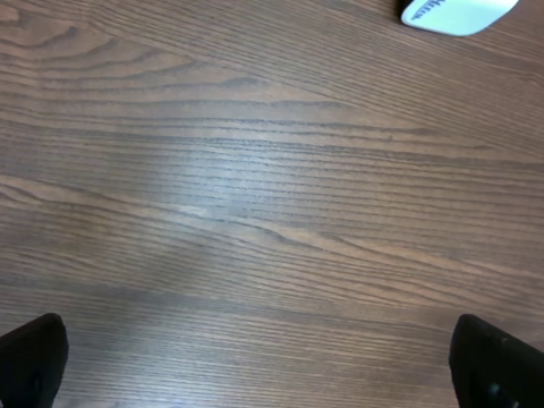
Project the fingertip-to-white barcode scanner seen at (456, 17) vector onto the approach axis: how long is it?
298 millimeters.
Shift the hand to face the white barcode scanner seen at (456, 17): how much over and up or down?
184 millimeters right and 79 millimeters up.
